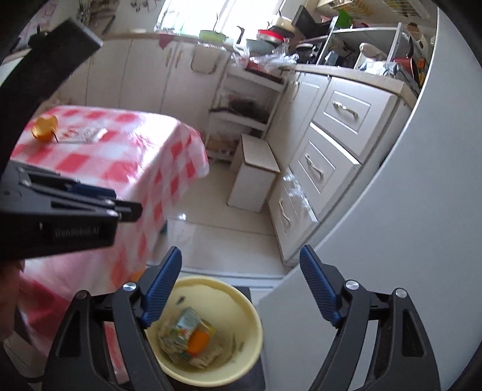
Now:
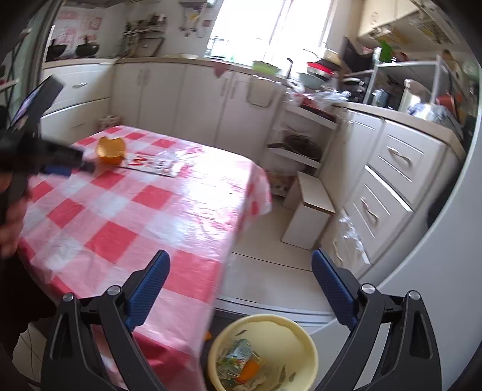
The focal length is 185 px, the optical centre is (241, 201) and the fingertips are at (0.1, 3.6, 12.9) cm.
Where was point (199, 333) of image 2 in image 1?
[83, 282]
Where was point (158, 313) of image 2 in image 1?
[52, 263]
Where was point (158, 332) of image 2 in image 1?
[52, 281]
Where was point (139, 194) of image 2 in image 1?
[61, 163]
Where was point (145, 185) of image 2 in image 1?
[68, 154]
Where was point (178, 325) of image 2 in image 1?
[65, 273]
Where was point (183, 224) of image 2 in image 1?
[91, 182]
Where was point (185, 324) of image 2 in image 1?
[71, 271]
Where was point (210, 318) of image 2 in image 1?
[100, 266]
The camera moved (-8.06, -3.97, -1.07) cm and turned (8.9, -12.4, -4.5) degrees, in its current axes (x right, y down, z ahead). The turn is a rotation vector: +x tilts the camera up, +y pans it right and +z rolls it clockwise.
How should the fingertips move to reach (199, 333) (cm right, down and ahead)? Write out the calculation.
In image 1: (83, 282)
Lens distortion: too large to triangulate
Depth by eye ≈ 13.0 cm
Right of the camera ≈ -3.7 cm
Down from the camera ≈ 11.7 cm
From the fingertips = (right, down, depth) − fingertips = (-3.7, 11.7, 13.0) − (0.1, 3.6, 12.9) = (-3.8, 8.1, 0.1) cm
Between the fingers? no
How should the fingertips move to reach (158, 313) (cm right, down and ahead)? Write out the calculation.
In image 1: (52, 263)
Lens distortion: too large to triangulate
Depth by eye ≈ 13.4 cm
Right of the camera ≈ -7.6 cm
Down from the camera ≈ 10.3 cm
From the fingertips = (right, down, depth) − fingertips = (-7.6, 10.3, 13.4) − (0.1, 3.6, 12.9) = (-7.7, 6.7, 0.5) cm
Between the fingers? no
